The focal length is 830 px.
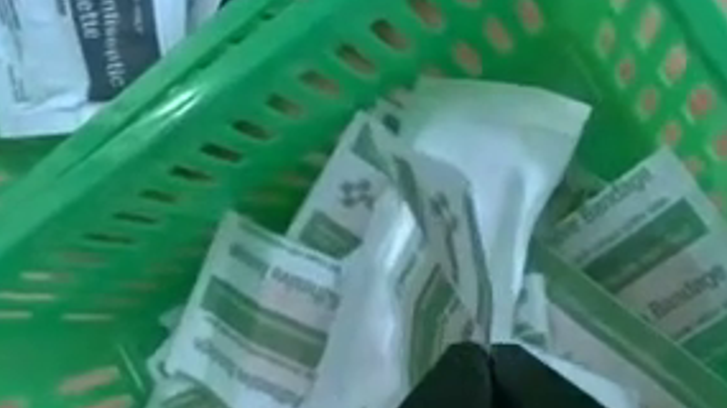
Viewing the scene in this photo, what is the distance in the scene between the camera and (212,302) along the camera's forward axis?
16.1 centimetres

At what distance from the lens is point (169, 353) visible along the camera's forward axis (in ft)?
0.540

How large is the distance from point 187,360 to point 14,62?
8.1 centimetres

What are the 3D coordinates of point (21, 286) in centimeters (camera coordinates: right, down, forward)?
(-6.2, 1.5, 15.4)

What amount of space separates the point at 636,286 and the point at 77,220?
0.311 ft

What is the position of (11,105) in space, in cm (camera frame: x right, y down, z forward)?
(-8.0, -2.2, 19.3)

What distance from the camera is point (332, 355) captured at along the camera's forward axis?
0.144m

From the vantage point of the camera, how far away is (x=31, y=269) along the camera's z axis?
0.491ft

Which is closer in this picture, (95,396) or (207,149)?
(207,149)

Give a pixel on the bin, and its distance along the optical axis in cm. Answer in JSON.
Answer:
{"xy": [656, 258], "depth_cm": 13.2}

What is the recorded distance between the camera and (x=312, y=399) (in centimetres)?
14.6

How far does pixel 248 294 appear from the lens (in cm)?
15.6

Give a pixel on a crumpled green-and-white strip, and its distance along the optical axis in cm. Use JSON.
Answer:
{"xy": [468, 192], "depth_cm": 13.2}

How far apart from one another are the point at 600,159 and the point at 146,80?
8.4 cm

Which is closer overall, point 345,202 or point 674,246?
point 674,246

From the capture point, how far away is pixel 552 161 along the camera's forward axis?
0.133m

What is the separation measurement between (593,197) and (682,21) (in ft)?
0.124

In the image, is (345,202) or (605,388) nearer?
(605,388)

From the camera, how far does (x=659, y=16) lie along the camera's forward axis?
11.3 cm
